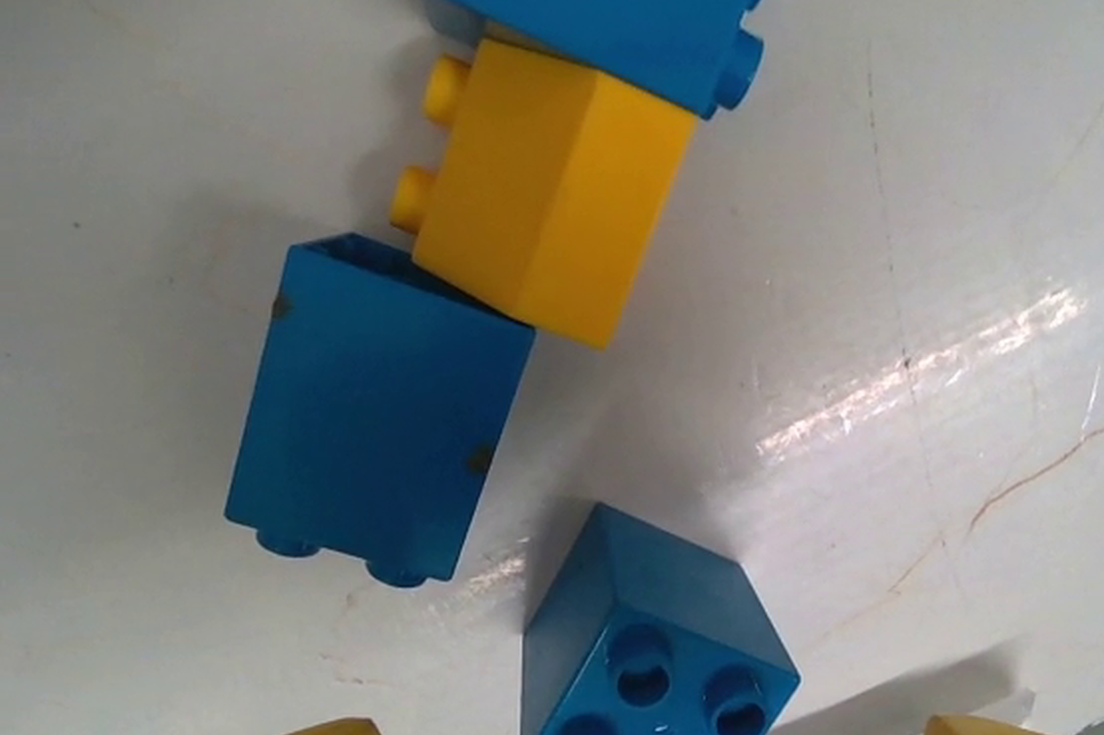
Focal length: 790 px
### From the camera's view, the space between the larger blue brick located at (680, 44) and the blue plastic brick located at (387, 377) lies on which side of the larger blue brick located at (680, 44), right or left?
Left

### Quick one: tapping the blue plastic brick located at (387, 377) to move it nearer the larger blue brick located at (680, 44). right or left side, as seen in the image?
Left

